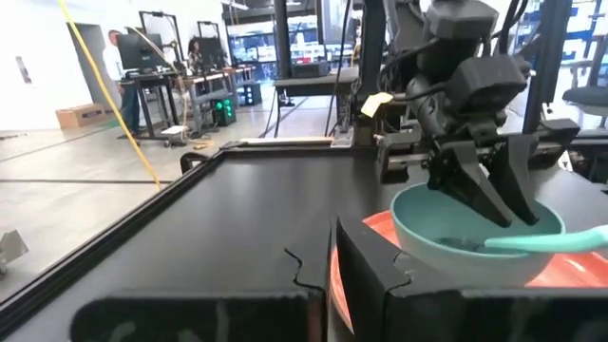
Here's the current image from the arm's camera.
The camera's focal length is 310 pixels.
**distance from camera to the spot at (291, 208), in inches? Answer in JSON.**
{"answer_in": 20.6}

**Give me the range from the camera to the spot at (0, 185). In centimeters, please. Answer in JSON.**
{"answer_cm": 352.6}

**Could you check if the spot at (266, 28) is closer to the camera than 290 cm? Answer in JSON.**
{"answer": false}

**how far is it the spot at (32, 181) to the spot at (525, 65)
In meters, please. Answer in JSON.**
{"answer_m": 4.729}

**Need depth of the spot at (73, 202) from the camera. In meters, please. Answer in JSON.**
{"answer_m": 2.923}

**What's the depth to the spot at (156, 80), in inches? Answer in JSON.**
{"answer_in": 178.9}

